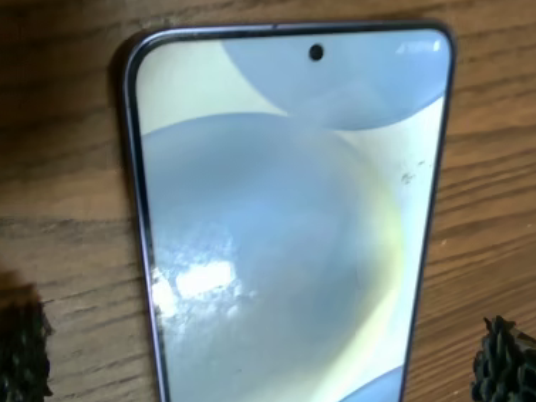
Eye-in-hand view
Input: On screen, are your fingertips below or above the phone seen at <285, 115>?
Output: below
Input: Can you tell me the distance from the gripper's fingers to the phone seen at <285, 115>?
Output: ~2 in
